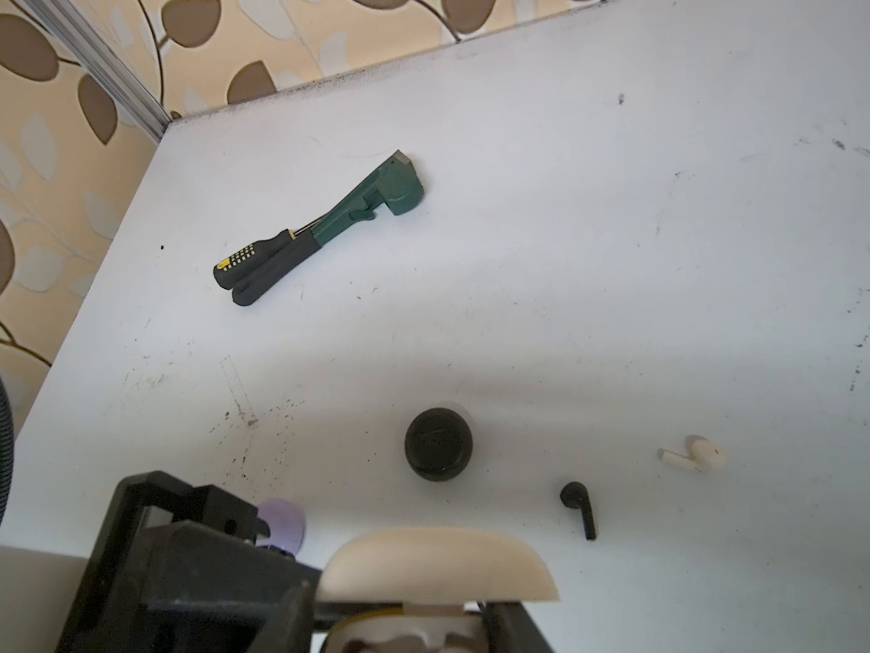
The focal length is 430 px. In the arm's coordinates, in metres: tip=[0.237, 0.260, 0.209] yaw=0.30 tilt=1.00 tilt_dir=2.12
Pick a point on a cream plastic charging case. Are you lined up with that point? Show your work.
Cream plastic charging case: pixel (417, 570)
Where the gripper would land, going straight down: (392, 609)
Offset right in the picture ≈ 0.008 m
Offset up in the picture ≈ 0.007 m
Picture right, in the arm's axes = (cos(yaw), sin(yaw)) = (cos(0.30), sin(0.30)) = (0.955, 0.296)
Picture up, in the arm's axes = (-sin(yaw), cos(yaw)) = (-0.296, 0.955)
Move = offset right × picture right + offset up × picture up = 0.008 × (0.955, 0.296) + 0.007 × (-0.296, 0.955) = (0.006, 0.009) m
Target = tip + move = (0.237, 0.260) + (0.006, 0.009) = (0.243, 0.269) m
Distance to move = √(0.006² + 0.009²) = 0.011 m
Lined up (within 0.02 m)? 0.011 < 0.02, so yes
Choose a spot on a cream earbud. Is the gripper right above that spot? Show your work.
Cream earbud: pixel (705, 459)
Where the gripper would land, going straight down: (392, 609)
Offset right in the picture ≈ 0.121 m
Offset up in the picture ≈ 0.069 m
Picture right, in the arm's axes = (cos(yaw), sin(yaw)) = (cos(0.30), sin(0.30)) = (0.955, 0.296)
Picture up, in the arm's axes = (-sin(yaw), cos(yaw)) = (-0.296, 0.955)
Move = offset right × picture right + offset up × picture up = 0.121 × (0.955, 0.296) + 0.069 × (-0.296, 0.955) = (0.095, 0.102) m
Target = tip + move = (0.237, 0.260) + (0.095, 0.102) = (0.332, 0.362) m
Distance to move = √(0.095² + 0.102²) = 0.139 m
Lined up (within 0.02 m)? 0.139 ≥ 0.02, so no
